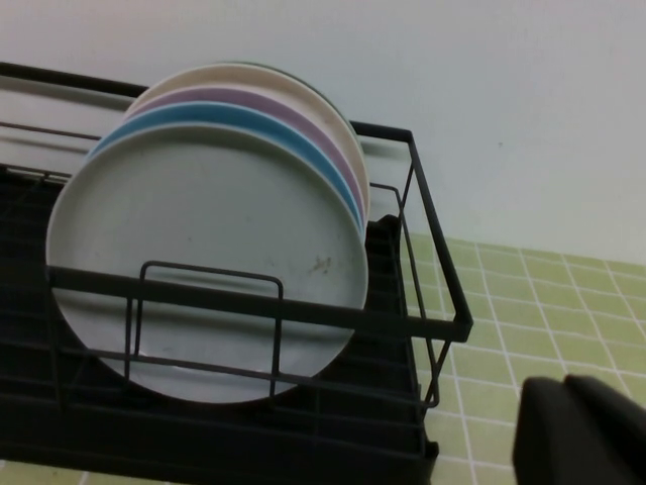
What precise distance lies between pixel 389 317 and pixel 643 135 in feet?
1.356

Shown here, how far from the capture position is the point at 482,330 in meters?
0.540

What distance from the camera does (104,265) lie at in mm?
374

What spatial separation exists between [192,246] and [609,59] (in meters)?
0.406

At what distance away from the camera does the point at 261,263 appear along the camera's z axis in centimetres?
38.2

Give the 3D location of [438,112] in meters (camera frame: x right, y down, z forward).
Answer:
(0.111, -0.135, 0.578)

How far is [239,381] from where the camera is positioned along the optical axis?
0.414m

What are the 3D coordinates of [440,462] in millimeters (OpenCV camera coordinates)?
(81, 139, 417)

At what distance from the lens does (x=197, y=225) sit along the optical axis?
1.208ft

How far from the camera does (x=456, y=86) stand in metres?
0.561

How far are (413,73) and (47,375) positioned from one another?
388 mm

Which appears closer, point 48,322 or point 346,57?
point 48,322

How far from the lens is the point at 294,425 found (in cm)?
39.9

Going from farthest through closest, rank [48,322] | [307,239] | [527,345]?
1. [527,345]
2. [307,239]
3. [48,322]

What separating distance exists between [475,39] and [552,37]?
6.5 centimetres

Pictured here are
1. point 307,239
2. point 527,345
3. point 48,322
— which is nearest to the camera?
point 48,322

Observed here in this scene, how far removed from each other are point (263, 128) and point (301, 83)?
8.4cm

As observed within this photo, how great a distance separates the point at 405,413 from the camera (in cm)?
41.0

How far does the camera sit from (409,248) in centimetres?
47.8

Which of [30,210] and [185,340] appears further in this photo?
[30,210]

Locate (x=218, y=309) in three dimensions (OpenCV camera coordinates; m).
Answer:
(-0.052, 0.027, 0.309)

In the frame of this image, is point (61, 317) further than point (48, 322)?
Yes

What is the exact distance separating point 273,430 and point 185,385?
83mm
